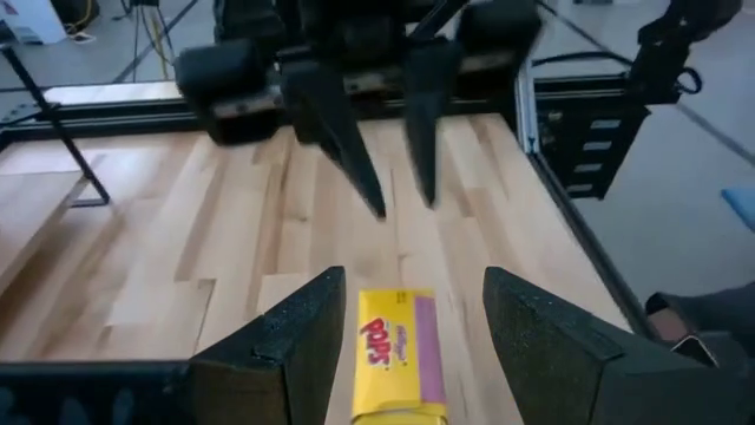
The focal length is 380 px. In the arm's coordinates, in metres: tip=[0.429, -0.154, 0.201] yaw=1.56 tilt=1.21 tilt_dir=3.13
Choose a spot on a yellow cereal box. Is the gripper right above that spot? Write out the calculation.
Yellow cereal box: pixel (399, 393)
Where the gripper would land: (404, 402)
Gap right in the picture ~ -0.002 m
Gap up in the picture ~ 0.004 m
Picture right, in the arm's axes = (cos(yaw), sin(yaw)) = (cos(1.56), sin(1.56)) = (0.011, 1.000)
Picture up, in the arm's axes = (-sin(yaw), cos(yaw)) = (-1.000, 0.011)
Move = gap right * picture right + gap up * picture up = -0.002 * (0.011, 1.000) + 0.004 * (-1.000, 0.011) = (-0.004, -0.002) m
New position = tip + move = (0.429, -0.154) + (-0.004, -0.002) = (0.425, -0.156) m
Length of the move = sqrt((-0.004)**2 + (-0.002)**2) = 0.004 m
Lined up (within 0.02 m)? 0.004 < 0.02, so yes
